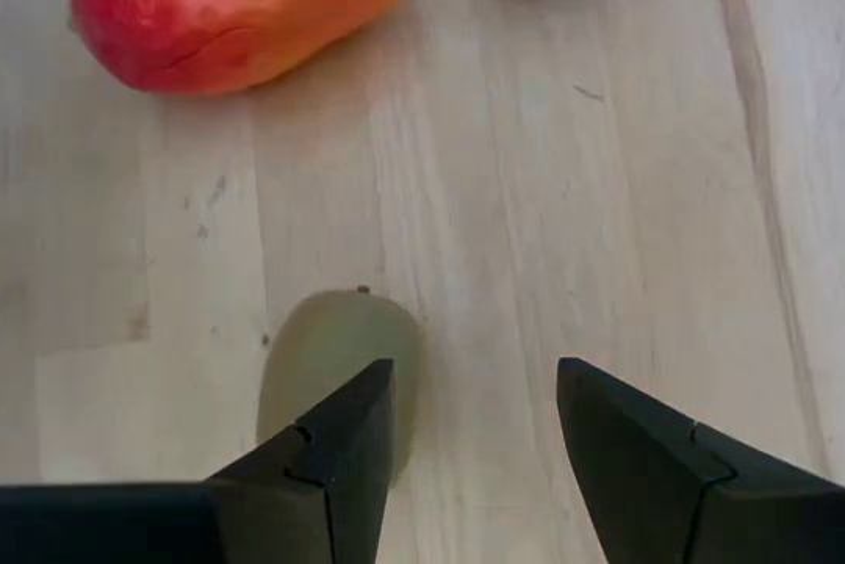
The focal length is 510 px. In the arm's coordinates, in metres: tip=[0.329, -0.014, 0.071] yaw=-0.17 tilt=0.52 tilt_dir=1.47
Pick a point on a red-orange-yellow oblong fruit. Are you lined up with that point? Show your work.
Red-orange-yellow oblong fruit: pixel (177, 46)
Going straight down, the gripper lands at: (465, 374)
Error right in the image ~ -0.088 m
Error up in the image ~ 0.101 m
Image right, in the arm's axes = (cos(yaw), sin(yaw)) = (cos(-0.17), sin(-0.17)) = (0.986, -0.169)
Image up, in the arm's axes = (-sin(yaw), cos(yaw)) = (0.169, 0.986)
Move = error right * image right + error up * image up = -0.088 * (0.986, -0.169) + 0.101 * (0.169, 0.986) = (-0.070, 0.114) m
Target = tip + move = (0.329, -0.014) + (-0.070, 0.114) = (0.259, 0.100) m
Distance to move = sqrt((-0.070)**2 + 0.114**2) = 0.134 m
Lined up (within 0.02 m)? 0.134 >= 0.02, so no
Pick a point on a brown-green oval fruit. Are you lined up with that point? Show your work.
Brown-green oval fruit: pixel (348, 328)
Going straight down, the gripper lands at: (465, 374)
Error right in the image ~ -0.036 m
Error up in the image ~ 0.014 m
Image right, in the arm's axes = (cos(yaw), sin(yaw)) = (cos(-0.17), sin(-0.17)) = (0.986, -0.169)
Image up, in the arm's axes = (-sin(yaw), cos(yaw)) = (0.169, 0.986)
Move = error right * image right + error up * image up = -0.036 * (0.986, -0.169) + 0.014 * (0.169, 0.986) = (-0.033, 0.020) m
Target = tip + move = (0.329, -0.014) + (-0.033, 0.020) = (0.296, 0.006) m
Distance to move = sqrt((-0.033)**2 + 0.020**2) = 0.039 m
Lined up (within 0.02 m)? 0.039 >= 0.02, so no
